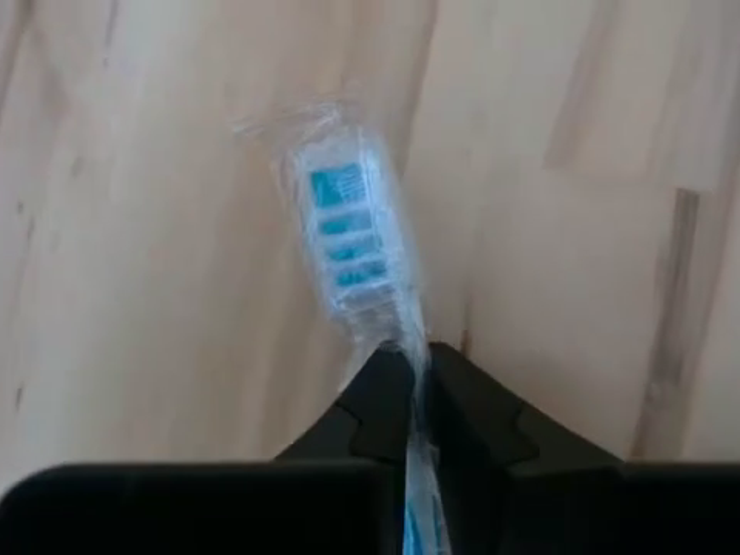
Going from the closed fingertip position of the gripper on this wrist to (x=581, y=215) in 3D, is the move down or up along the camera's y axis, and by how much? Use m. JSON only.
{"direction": "up", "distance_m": 0.033}

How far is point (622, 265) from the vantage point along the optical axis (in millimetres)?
100

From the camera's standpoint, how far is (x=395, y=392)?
0.262ft

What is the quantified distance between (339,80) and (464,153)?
0.034m

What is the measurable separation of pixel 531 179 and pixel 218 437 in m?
0.088

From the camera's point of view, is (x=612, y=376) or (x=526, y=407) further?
(x=612, y=376)

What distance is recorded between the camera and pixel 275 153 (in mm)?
114

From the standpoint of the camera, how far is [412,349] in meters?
0.102

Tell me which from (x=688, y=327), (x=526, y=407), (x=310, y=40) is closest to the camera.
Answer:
(x=526, y=407)

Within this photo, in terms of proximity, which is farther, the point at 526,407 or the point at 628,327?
the point at 628,327

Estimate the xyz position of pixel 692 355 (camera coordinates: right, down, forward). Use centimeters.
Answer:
(6.3, 1.5, 9.6)

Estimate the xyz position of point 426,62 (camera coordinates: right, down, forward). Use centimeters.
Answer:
(1.3, -4.8, 11.2)

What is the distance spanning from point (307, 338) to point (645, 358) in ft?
0.225

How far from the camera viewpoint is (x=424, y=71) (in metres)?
0.111

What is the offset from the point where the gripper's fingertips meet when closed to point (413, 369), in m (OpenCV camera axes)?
(-0.002, -0.002, -0.012)

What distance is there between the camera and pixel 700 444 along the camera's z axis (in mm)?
94

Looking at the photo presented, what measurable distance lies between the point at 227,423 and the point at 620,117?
10.7 cm

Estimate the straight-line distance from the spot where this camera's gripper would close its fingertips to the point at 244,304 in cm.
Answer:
4.1

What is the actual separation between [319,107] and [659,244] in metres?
0.078

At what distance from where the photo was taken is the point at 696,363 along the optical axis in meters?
0.096

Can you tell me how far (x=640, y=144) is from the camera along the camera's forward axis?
10.2 centimetres

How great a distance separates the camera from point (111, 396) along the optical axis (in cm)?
11.7

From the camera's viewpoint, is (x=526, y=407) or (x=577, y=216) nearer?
(x=526, y=407)

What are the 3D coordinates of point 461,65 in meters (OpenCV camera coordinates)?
(0.020, -0.047, 0.110)

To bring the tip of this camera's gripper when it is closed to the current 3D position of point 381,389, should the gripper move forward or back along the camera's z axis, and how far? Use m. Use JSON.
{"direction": "back", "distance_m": 0.028}

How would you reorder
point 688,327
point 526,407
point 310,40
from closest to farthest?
1. point 526,407
2. point 688,327
3. point 310,40
